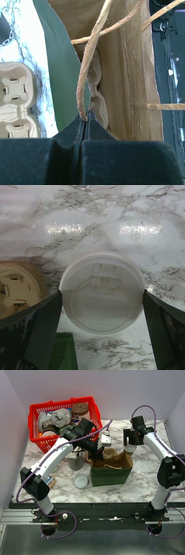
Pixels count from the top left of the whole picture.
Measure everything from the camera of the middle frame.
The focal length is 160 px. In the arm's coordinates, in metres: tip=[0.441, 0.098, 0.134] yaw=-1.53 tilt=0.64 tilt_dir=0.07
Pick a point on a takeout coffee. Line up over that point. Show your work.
Takeout coffee: at (101, 294)
Spot straight below the gripper: (102, 296)
Gap right in the image ≈ -0.001 m
Gap up in the image ≈ 0.001 m
Image right, in the arm's axes = (cos(yaw), sin(yaw)) = (cos(-1.53), sin(-1.53)) = (0.041, -0.999)
Image up, in the arm's axes = (-sin(yaw), cos(yaw)) = (0.999, 0.041)
Move = gap right × image right + gap up × image up = -0.001 × (0.041, -0.999) + 0.001 × (0.999, 0.041) = (0.001, 0.001) m
Goal = tip + move = (0.441, 0.098) + (0.001, 0.001) = (0.442, 0.099) m
Length of the move = √(0.001² + 0.001²) = 0.001 m
Lined up to begin with (within 0.02 m)? 0.001 < 0.02, so yes
